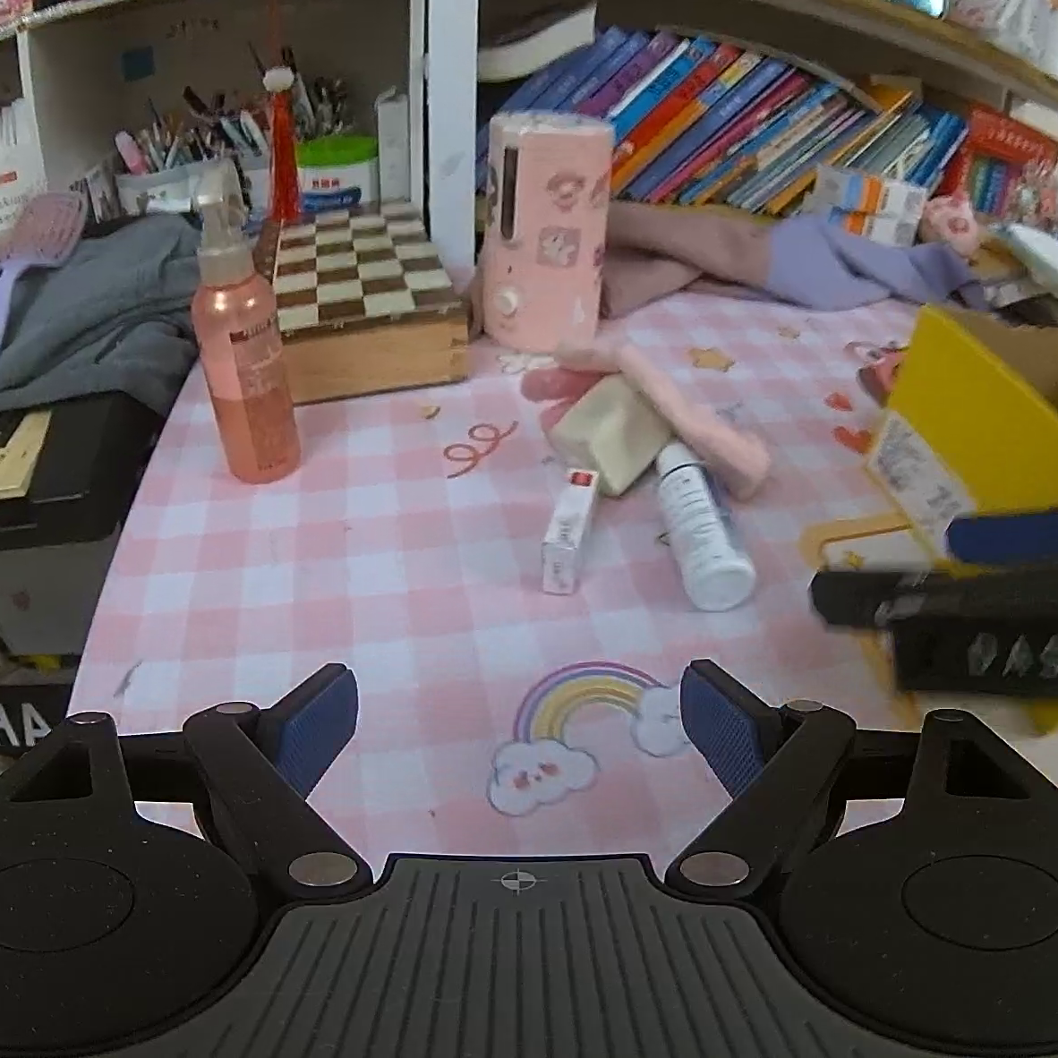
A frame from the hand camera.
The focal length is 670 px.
> If the tall pink canister at pixel (x=541, y=235) and the white bottle at pixel (x=703, y=524) are sorted by x with reverse=False, which ends up last, the white bottle at pixel (x=703, y=524) or the tall pink canister at pixel (x=541, y=235)?
The white bottle
> Along the image's horizontal, which way should someone push the pink spray bottle at pixel (x=247, y=358) to move it toward the beige block at pixel (x=610, y=429), left or right?
Right
